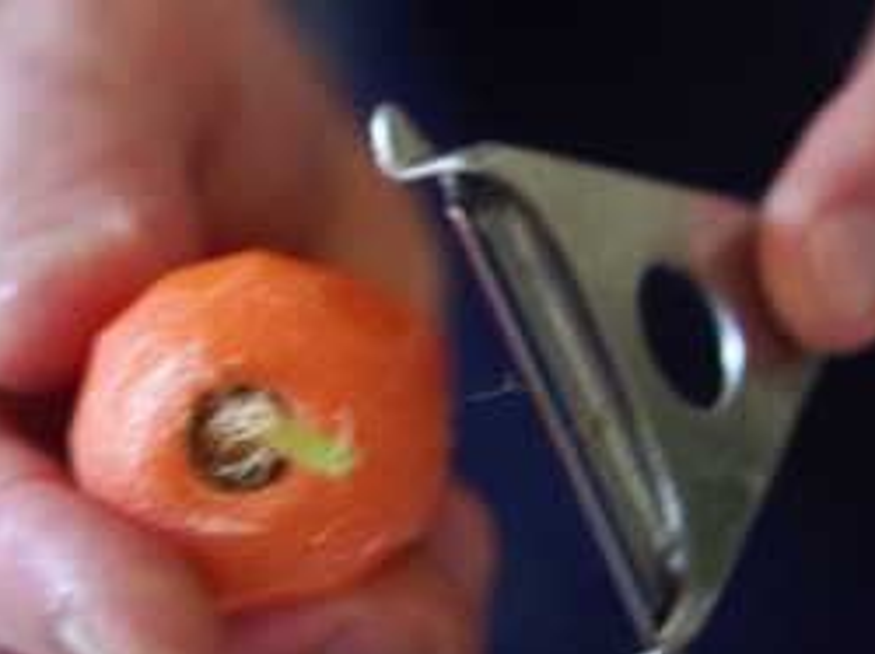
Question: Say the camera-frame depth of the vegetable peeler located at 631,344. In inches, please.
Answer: 13.3

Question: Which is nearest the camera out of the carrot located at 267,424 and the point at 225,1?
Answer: carrot located at 267,424

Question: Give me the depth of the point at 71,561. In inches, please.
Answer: 12.6

